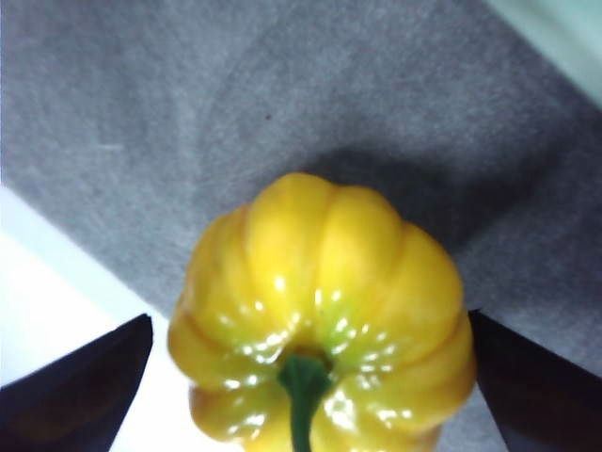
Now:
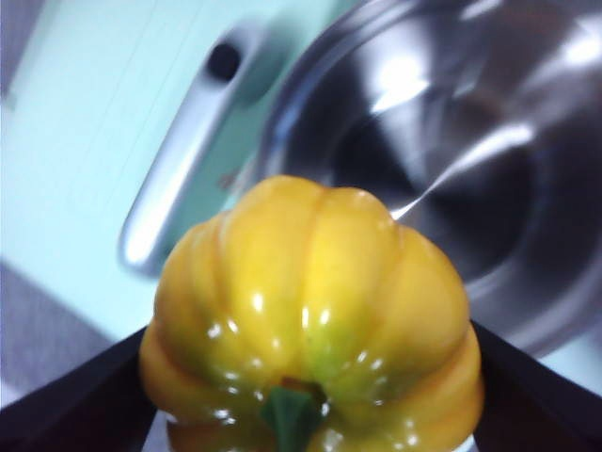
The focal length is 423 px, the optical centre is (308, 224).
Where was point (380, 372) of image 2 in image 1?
moved
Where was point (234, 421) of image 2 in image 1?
moved
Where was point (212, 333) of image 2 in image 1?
moved
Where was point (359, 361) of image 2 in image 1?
moved
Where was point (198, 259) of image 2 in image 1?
moved
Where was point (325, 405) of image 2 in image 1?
moved
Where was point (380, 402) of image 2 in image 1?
moved
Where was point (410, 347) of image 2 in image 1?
moved
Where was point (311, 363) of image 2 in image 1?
moved
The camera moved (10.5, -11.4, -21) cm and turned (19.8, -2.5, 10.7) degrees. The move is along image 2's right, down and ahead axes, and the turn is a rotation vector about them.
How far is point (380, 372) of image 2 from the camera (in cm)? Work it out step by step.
In image 1: it moved, so can't triangulate
Depth by eye ~ 7.4 cm
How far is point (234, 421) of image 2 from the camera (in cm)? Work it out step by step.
In image 1: it moved, so can't triangulate
Depth by eye ~ 7.6 cm
